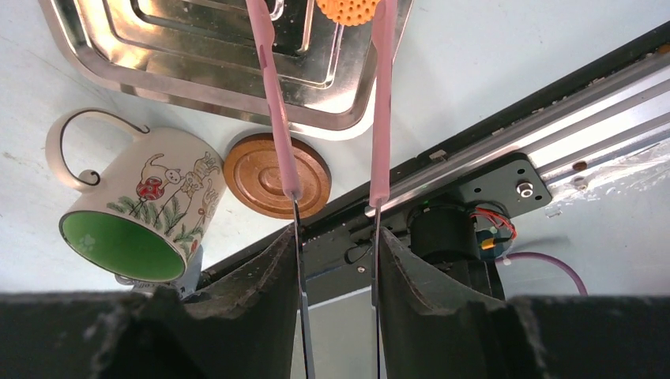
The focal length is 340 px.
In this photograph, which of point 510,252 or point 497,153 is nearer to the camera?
point 497,153

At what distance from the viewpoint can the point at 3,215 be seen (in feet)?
1.540

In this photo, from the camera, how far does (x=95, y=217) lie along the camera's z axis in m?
0.280

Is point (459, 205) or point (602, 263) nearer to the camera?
point (459, 205)

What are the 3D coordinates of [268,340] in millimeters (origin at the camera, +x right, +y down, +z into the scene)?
(-18, 38, 85)

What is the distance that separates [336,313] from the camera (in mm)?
547

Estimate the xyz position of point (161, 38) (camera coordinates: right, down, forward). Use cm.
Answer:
(-13.7, -11.8, 26.2)

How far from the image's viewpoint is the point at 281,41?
253 millimetres

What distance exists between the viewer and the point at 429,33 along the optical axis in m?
0.237

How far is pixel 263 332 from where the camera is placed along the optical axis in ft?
0.263

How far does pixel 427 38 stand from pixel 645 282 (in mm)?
393

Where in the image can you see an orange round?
(348, 9)

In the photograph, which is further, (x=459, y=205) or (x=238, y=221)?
(x=238, y=221)

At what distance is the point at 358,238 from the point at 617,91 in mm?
269

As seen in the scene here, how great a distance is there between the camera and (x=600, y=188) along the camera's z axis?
0.306 meters

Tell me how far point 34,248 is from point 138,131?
1.294 feet

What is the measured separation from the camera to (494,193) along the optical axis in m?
0.322

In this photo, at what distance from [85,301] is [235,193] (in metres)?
0.336
